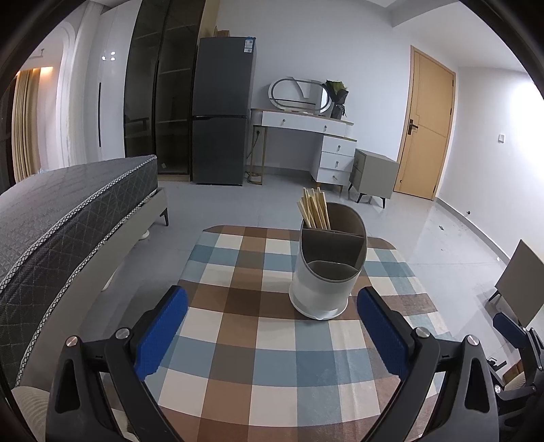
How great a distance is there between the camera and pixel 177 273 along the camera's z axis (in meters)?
0.861

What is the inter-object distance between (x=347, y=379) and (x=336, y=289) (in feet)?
0.480

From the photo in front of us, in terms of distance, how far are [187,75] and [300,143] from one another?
1.393 m

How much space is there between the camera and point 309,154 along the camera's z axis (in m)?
2.243

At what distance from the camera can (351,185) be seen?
211.5 cm

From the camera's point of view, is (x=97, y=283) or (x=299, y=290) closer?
(x=299, y=290)

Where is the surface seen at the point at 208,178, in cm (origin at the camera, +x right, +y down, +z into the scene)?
(-57.1, -48.9, 181.6)

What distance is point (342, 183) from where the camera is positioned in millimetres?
1952

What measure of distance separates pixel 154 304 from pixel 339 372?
0.714 m

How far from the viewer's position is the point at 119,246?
0.688 metres

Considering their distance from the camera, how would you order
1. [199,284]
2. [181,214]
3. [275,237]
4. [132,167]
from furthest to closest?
[181,214] > [132,167] > [275,237] > [199,284]

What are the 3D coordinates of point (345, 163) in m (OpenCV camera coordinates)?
(0.706, -0.653, 1.841)

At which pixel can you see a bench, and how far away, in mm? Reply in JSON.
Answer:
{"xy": [272, 344], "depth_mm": 297}

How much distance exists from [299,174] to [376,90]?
55.45 inches

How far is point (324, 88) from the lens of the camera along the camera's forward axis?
5.805 ft

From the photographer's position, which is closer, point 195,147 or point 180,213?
point 180,213

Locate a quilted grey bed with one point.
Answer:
(68, 211)

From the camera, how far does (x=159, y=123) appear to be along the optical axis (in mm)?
1581

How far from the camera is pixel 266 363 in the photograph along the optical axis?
266mm
